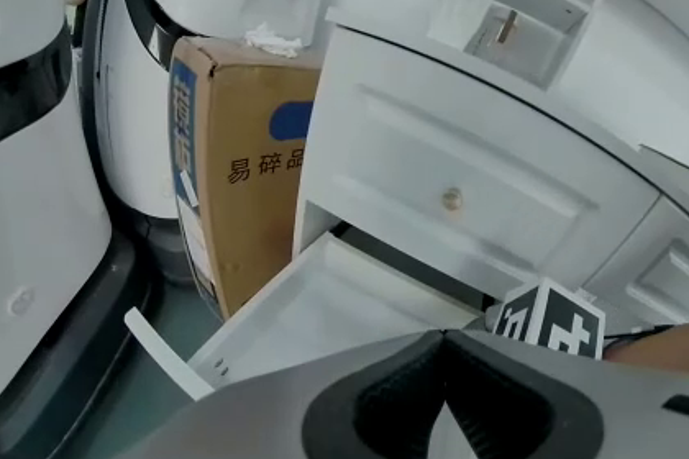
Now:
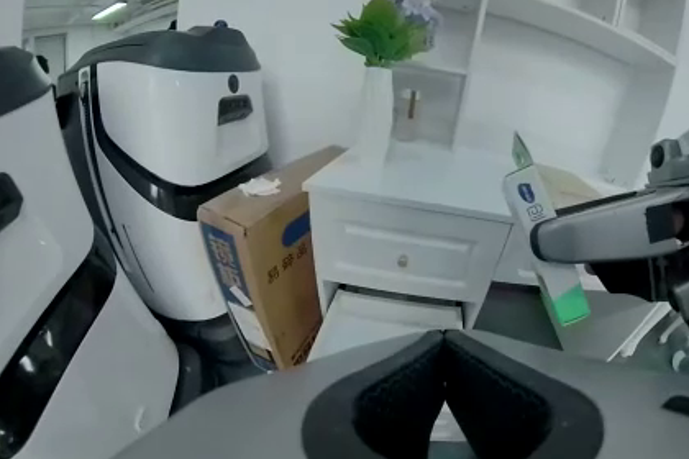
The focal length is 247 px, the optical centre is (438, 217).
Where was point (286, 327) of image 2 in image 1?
[243, 259]
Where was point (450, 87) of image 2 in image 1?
[549, 40]
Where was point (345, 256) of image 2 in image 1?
[354, 165]
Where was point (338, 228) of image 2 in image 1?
[358, 105]
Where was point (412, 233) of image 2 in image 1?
[489, 149]
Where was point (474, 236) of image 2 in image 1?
[595, 193]
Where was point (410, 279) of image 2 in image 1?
[452, 241]
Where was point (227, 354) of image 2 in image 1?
[170, 271]
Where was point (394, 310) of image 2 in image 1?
[398, 289]
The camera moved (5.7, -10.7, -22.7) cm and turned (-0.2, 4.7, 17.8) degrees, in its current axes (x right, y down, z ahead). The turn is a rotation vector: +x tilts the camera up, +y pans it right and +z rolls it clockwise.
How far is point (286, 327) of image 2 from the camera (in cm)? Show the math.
Match in image 1: (243, 259)
Lens distortion: too large to triangulate
Estimated depth ≈ 60.1 cm
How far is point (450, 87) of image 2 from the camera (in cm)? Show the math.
Match in image 1: (549, 40)
Lens distortion: too large to triangulate
Estimated depth ≈ 84.3 cm
